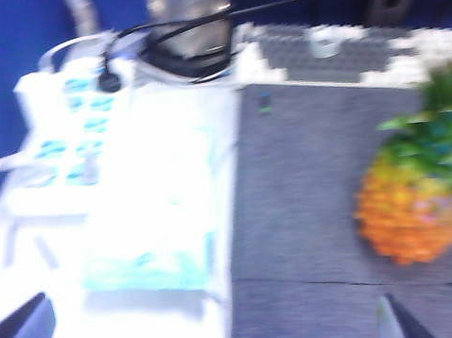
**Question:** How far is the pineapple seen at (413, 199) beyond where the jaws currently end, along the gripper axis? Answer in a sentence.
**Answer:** The forward offset of the pineapple seen at (413, 199) from the gripper's fingertips along the approach axis is 9.4 inches.

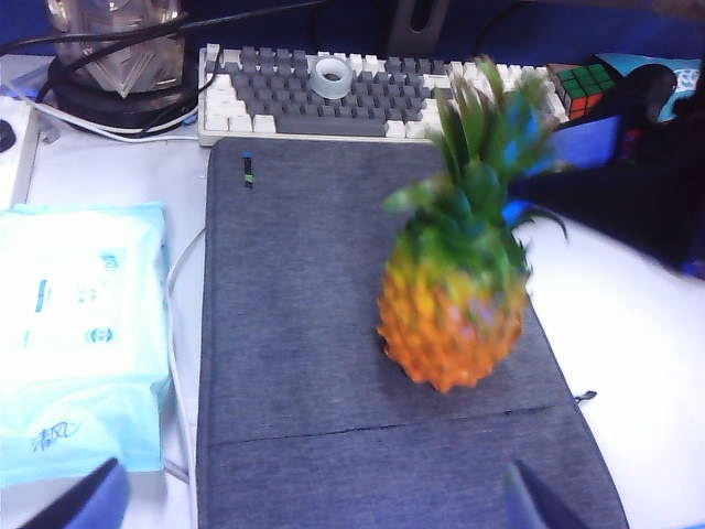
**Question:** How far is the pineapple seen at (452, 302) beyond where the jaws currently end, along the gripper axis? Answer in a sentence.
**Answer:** The forward offset of the pineapple seen at (452, 302) from the gripper's fingertips along the approach axis is 7.6 inches.

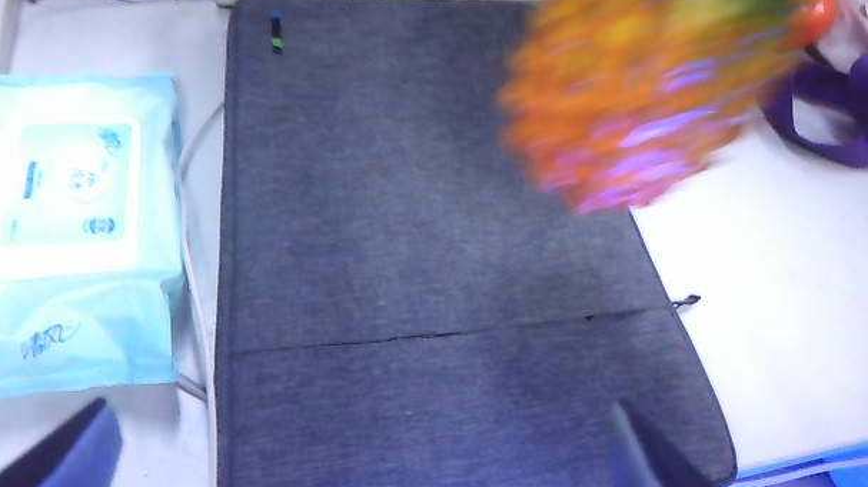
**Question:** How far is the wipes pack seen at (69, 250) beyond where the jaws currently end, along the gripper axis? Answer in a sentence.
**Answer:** The forward offset of the wipes pack seen at (69, 250) from the gripper's fingertips along the approach axis is 8.0 inches.

